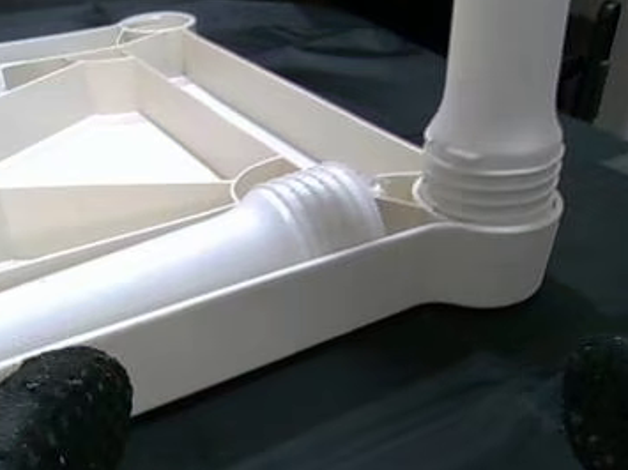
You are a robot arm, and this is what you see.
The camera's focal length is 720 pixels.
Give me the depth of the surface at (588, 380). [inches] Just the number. 3.7
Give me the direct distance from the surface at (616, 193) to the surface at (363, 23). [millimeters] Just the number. 308
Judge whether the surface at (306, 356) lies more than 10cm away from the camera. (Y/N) Y
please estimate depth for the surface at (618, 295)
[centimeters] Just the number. 27.2
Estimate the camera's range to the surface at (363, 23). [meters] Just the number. 0.595
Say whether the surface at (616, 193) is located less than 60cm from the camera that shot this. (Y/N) Y
